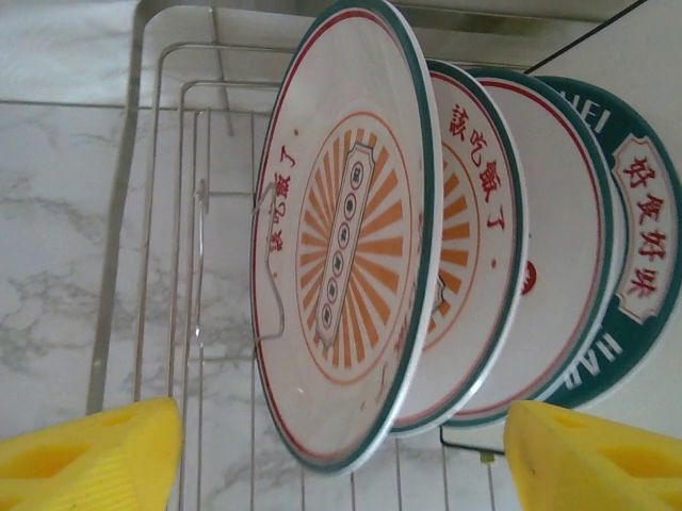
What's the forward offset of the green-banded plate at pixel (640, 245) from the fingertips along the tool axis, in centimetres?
Roughly 9.2cm.
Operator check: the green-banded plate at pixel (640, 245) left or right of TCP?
My answer: right.
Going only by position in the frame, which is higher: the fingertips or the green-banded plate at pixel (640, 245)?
In the frame, the green-banded plate at pixel (640, 245) appears higher than the fingertips.
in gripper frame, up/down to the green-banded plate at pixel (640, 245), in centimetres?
Moving 0.4cm up aligns it.
